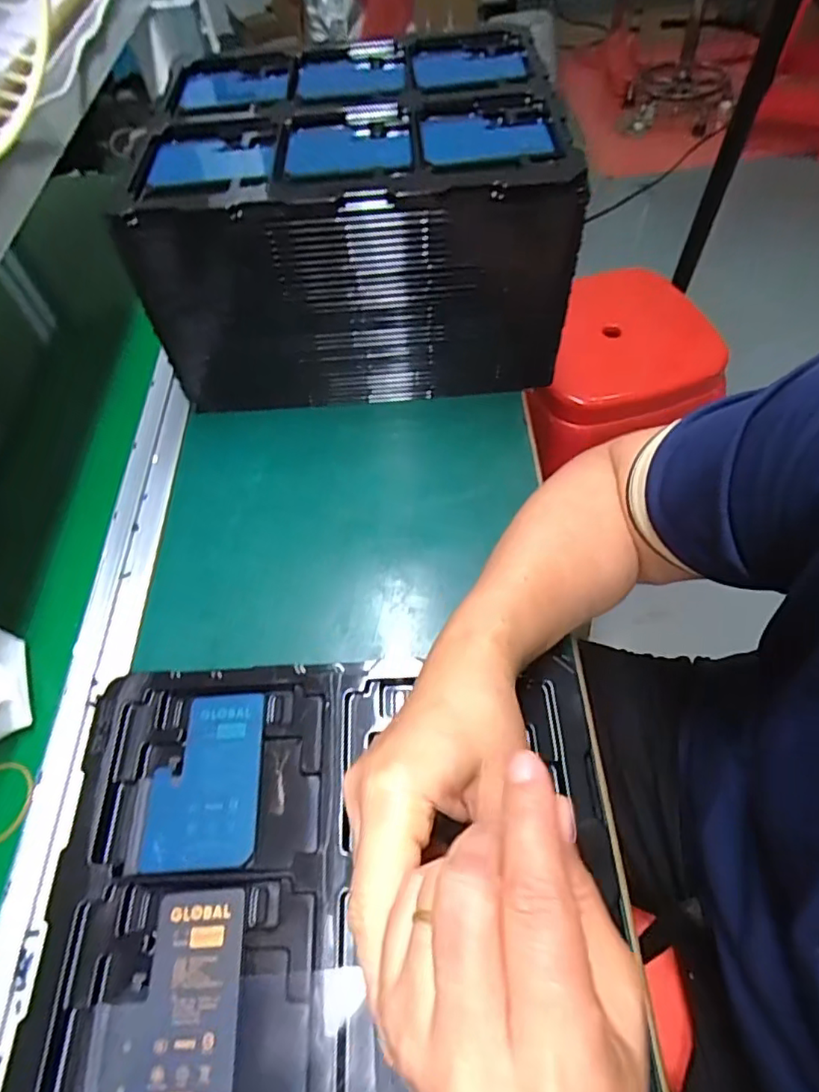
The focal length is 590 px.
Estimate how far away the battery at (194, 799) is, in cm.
32.7
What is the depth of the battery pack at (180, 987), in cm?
27.5
